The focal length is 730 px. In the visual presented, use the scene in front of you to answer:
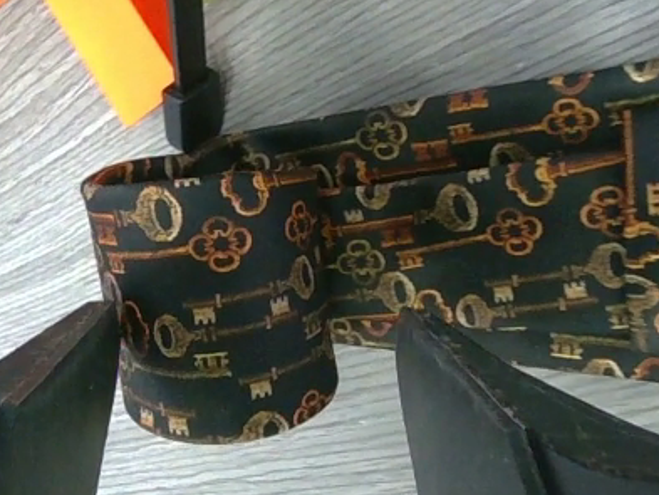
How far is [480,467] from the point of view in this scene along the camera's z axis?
0.095m

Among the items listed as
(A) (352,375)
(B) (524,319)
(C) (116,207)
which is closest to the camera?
(C) (116,207)

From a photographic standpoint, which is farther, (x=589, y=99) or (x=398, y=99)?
(x=398, y=99)

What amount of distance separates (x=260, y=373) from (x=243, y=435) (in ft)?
0.043

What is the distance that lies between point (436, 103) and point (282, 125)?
3.9 centimetres

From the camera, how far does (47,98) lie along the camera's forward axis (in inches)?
8.67

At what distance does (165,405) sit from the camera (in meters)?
0.145

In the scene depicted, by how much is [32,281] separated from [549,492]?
21.5cm

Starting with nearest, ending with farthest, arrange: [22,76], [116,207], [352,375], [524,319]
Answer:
[116,207] → [524,319] → [352,375] → [22,76]

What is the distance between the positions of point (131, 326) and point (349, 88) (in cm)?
7.6

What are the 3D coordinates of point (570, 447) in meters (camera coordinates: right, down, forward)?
(0.025, 0.021, 0.078)

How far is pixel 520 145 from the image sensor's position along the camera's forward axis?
0.154 m

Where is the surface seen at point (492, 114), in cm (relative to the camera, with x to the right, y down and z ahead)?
(3.3, -2.8, 15.4)

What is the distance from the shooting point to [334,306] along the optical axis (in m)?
0.179

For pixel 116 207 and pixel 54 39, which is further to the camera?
pixel 54 39

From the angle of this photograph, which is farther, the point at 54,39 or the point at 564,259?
the point at 54,39

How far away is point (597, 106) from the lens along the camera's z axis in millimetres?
143

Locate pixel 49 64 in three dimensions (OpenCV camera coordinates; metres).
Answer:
(-0.087, -0.057, 0.216)

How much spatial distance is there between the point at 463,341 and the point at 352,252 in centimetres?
5.6

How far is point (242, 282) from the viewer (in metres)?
0.139

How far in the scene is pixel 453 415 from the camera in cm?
10.6

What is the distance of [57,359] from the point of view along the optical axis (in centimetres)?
10.6

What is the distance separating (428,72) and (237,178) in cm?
5.5
